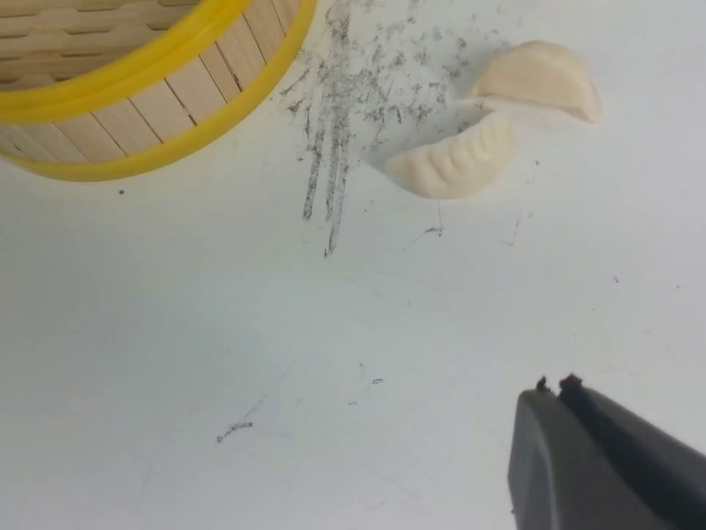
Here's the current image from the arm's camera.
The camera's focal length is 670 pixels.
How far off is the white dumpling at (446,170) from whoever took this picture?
roughly 0.281 meters
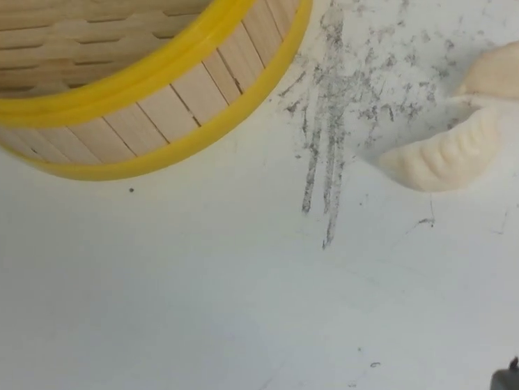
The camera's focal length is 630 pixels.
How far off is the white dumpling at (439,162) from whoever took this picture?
roughly 0.281 meters
